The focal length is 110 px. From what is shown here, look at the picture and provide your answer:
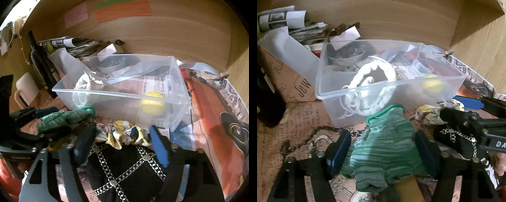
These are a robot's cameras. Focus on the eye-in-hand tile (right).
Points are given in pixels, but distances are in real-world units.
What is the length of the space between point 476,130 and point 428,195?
9.8cm

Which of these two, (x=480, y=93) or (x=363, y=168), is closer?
(x=363, y=168)

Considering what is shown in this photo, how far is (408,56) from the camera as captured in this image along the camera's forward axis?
1.018 feet

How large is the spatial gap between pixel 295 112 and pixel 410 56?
1.048 ft

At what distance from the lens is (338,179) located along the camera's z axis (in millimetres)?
104

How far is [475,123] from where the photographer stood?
86mm

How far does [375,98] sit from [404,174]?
0.090m

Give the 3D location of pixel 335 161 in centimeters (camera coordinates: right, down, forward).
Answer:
(-3.2, 4.2, 6.6)

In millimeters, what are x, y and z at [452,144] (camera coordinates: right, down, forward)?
(95, 58, 123)

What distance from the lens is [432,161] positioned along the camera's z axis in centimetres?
6.5

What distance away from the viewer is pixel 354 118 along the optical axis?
0.498ft

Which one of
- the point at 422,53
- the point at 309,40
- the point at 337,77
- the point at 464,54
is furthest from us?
the point at 464,54

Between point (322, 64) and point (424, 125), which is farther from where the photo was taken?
point (424, 125)

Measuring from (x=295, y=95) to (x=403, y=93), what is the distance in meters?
0.184

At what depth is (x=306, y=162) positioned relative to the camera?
0.200 ft

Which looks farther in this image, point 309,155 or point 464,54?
point 464,54

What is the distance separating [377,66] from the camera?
5.75 inches

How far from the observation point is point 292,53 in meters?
0.148

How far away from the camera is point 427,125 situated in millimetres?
175

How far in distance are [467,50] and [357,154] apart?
20.70 inches

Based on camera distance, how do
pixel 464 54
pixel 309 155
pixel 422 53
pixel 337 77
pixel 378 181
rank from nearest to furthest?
pixel 378 181
pixel 309 155
pixel 337 77
pixel 422 53
pixel 464 54

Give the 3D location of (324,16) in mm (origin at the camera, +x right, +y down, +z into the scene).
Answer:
(-161, -237, 220)

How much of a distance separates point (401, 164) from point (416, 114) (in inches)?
4.82
